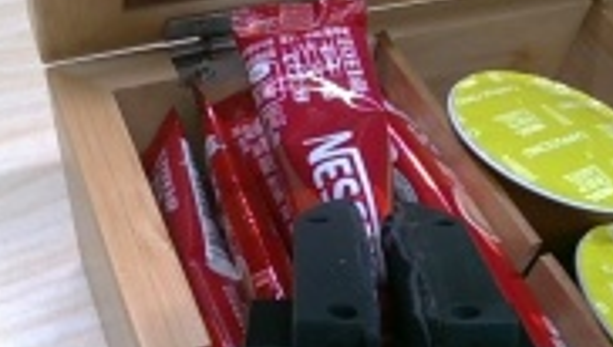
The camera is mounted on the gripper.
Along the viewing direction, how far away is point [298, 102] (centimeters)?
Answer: approximately 11.7 cm
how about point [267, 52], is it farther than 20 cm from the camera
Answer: nope
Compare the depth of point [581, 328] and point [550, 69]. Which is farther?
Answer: point [550, 69]
